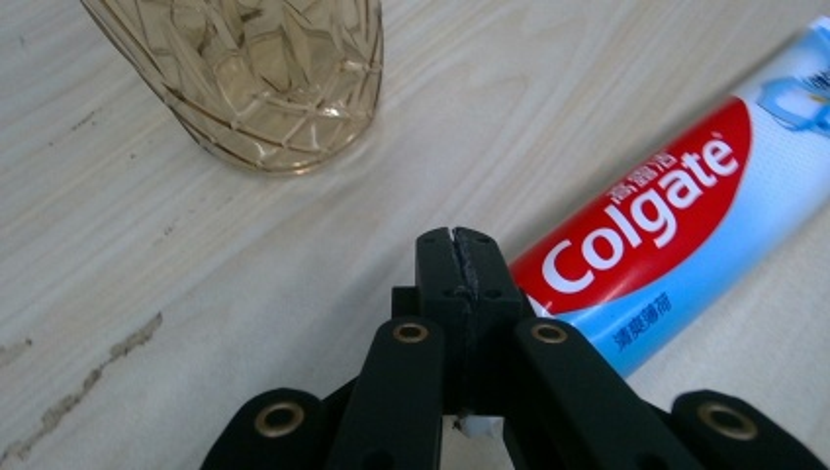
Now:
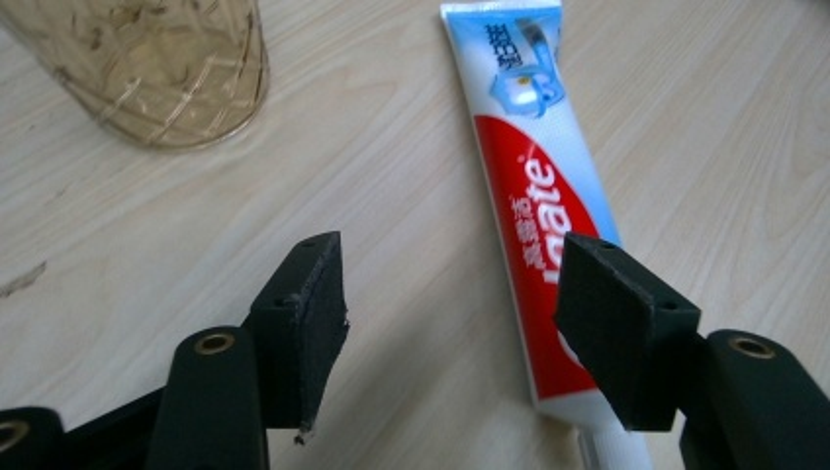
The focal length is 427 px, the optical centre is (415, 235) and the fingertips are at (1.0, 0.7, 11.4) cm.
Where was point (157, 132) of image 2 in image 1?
[271, 154]
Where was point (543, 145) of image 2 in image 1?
[758, 149]
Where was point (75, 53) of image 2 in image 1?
[192, 69]
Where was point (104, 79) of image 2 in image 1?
[220, 96]
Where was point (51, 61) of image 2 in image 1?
[161, 80]
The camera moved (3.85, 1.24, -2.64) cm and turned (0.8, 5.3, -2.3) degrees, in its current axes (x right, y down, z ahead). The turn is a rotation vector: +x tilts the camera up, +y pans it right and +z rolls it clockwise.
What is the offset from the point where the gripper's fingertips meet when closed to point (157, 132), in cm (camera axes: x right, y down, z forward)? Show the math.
Same point in image 1: (271, 154)
Lens distortion: small
Without the rotation = (271, 154) rotated by (-0.8, -5.3, 2.3) degrees = (229, 151)
Disparity in x = 229 − 157 = 72 px
Pixels from centre = 229 − 415 = -186 px
Depth = (focal length × move right − pixels from centre × move ahead) ÷ disparity = (427 × 3.85 − (-186) × (-2.64)) ÷ 72 = (1643.95 − 491.04) ÷ 72 = 1152.91 ÷ 72 = 16.0 cm
Right of the camera = (x − centre x) × depth ÷ focal length = (157 − 415) × 16.0 ÷ 427 = -9.7 cm
Down from the camera = (y − centre y) × depth ÷ focal length = (132 − 235) × 16.0 ÷ 427 = -3.9 cm
Offset = (right, down, depth) − fingertips = (-9.7, -3.9, 16.0) − (1.0, 0.7, 11.4) = (-10.7, -4.6, 4.6) cm
Would the fingertips close on that exact spot? no
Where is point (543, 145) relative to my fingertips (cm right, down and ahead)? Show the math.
Same point in image 1: (758, 149)
Lens distortion: small
Without the rotation = (758, 149) rotated by (-0.8, -5.3, 2.3) degrees = (699, 173)
Disparity in x = 699 − 543 = 156 px
Pixels from centre = 699 − 415 = 284 px
Depth = (focal length × move right − pixels from centre × move ahead) ÷ disparity = (427 × 3.85 − 284 × (-2.64)) ÷ 156 = (1643.95 − (-749.76)) ÷ 156 = 2393.71 ÷ 156 = 15.3 cm
Right of the camera = (x − centre x) × depth ÷ focal length = (543 − 415) × 15.3 ÷ 427 = 4.6 cm
Down from the camera = (y − centre y) × depth ÷ focal length = (145 − 235) × 15.3 ÷ 427 = -3.2 cm
Offset = (right, down, depth) − fingertips = (4.6, -3.2, 15.3) − (1.0, 0.7, 11.4) = (3.6, -3.9, 3.9) cm
Would the fingertips close on that exact spot? no
